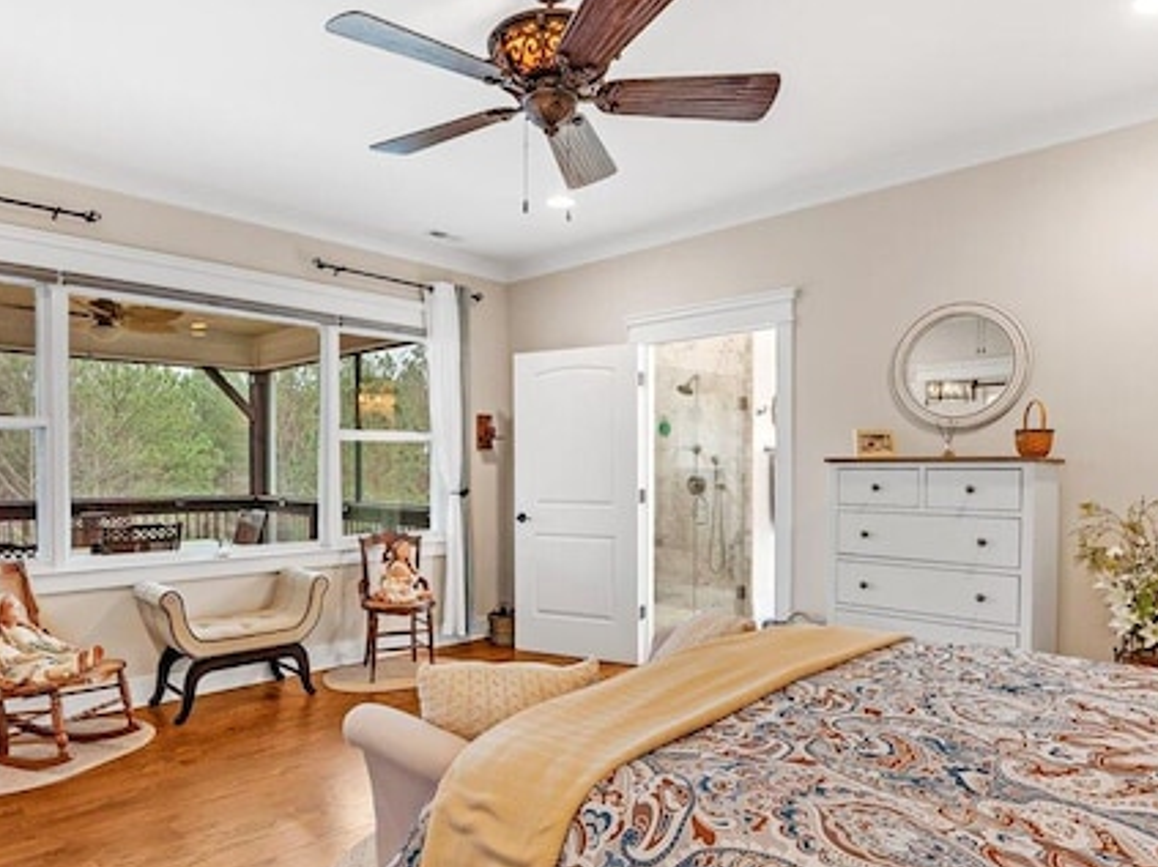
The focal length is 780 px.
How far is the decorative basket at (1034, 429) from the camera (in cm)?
322.5
